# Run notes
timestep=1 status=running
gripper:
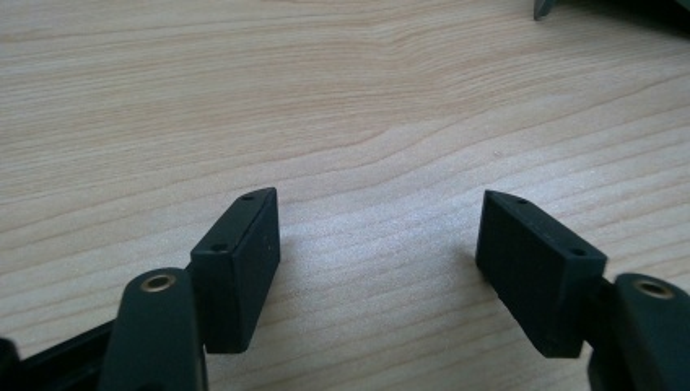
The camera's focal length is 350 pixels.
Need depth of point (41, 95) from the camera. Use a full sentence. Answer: The range from the camera to point (41, 95) is 5.5 inches.
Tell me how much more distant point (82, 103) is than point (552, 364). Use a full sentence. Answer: Measured from the camera, point (82, 103) sits behind point (552, 364) by 1.8 inches.
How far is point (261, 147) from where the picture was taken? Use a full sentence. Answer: Point (261, 147) is at a depth of 5.1 inches.
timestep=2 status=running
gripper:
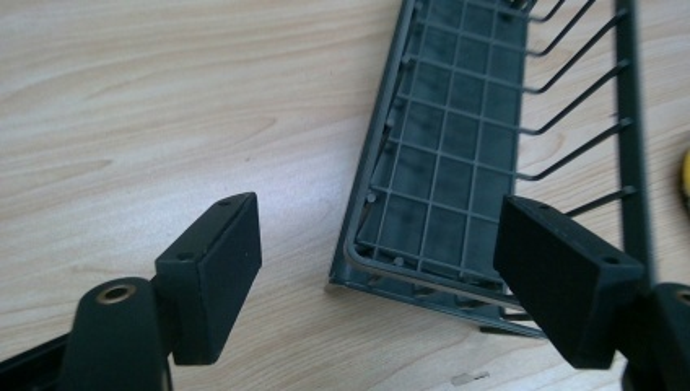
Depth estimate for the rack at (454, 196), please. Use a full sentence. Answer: The camera is separated from the rack at (454, 196) by 8.5 inches.
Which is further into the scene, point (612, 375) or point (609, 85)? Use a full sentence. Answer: Of the two, point (612, 375) and point (609, 85), the farther is point (609, 85).
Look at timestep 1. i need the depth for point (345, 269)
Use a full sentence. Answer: The camera's distance to point (345, 269) comes out to 4.2 inches.
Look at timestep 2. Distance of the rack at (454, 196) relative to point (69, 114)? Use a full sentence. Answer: The straight-line distance between point (69, 114) and the rack at (454, 196) is 9.4 inches.
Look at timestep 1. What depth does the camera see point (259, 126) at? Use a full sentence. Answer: The camera depth at point (259, 126) is 5.2 inches.
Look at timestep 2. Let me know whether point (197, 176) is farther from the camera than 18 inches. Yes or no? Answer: no
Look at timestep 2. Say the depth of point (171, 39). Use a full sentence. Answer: Point (171, 39) appears at a camera distance of 9.3 inches.
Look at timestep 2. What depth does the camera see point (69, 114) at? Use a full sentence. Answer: Point (69, 114) sits 8.3 inches from the camera.
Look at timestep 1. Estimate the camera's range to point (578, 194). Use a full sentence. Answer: The camera's distance to point (578, 194) comes out to 4.7 inches.
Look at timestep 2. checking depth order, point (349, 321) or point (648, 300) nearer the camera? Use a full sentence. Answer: Between point (349, 321) and point (648, 300), the lens is nearest to point (648, 300).
